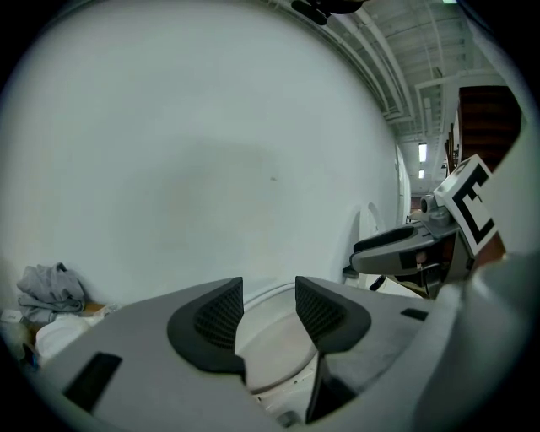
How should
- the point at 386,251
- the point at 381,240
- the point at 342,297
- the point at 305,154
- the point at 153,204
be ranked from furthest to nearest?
the point at 305,154 → the point at 153,204 → the point at 381,240 → the point at 386,251 → the point at 342,297

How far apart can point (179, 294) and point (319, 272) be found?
67.7cm

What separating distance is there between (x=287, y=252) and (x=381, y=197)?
4.214ft

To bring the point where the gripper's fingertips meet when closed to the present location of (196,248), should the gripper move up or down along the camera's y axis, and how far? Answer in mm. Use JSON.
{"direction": "down", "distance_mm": 39}

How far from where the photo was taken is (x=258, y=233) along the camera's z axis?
0.41 meters

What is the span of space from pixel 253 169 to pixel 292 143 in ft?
0.67

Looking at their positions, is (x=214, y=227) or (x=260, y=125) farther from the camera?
(x=260, y=125)

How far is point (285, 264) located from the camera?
0.48 m

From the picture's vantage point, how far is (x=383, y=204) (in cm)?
111.4

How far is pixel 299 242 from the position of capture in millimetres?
510

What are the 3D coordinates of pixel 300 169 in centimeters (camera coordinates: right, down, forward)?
(12.7, -18.4, 48.1)

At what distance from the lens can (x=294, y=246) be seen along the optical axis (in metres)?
0.50

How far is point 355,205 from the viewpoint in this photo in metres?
0.74

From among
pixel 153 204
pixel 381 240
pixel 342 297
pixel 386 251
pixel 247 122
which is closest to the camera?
pixel 342 297

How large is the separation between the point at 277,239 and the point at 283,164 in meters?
0.27

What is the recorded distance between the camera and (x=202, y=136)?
30.0 centimetres

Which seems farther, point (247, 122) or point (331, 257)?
point (331, 257)

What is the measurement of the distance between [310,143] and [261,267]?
0.55 metres

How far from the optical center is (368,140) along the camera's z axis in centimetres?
84.1

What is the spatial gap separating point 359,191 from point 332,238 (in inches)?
16.77

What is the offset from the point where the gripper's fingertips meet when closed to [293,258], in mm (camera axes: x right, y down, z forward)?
(92, 124, 392)

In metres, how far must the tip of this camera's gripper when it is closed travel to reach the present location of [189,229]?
0.30

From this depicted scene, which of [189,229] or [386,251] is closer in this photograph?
[386,251]

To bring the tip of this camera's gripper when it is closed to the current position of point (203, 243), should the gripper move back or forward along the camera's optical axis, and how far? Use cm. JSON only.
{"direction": "forward", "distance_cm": 22.2}

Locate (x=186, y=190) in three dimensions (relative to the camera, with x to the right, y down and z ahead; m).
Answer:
(-0.216, -0.067, 0.300)

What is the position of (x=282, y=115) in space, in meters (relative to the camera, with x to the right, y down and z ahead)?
(0.052, -0.388, 0.417)

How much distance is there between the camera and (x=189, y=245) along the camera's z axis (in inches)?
12.34
